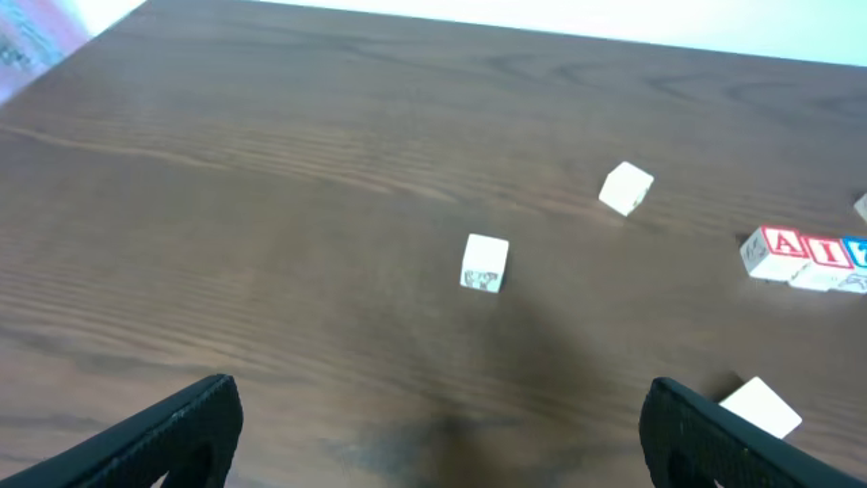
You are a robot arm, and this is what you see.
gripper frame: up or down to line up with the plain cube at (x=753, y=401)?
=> down
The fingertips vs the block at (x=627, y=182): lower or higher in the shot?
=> lower
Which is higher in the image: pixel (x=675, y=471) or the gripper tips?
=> the gripper tips
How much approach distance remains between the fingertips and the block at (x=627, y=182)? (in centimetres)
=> about 29.2 cm
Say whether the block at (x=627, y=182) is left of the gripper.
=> no
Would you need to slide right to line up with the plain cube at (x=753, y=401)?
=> yes
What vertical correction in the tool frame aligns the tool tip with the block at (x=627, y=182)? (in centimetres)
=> 4.6 cm down
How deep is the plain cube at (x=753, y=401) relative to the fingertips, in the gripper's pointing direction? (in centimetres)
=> about 12.2 cm
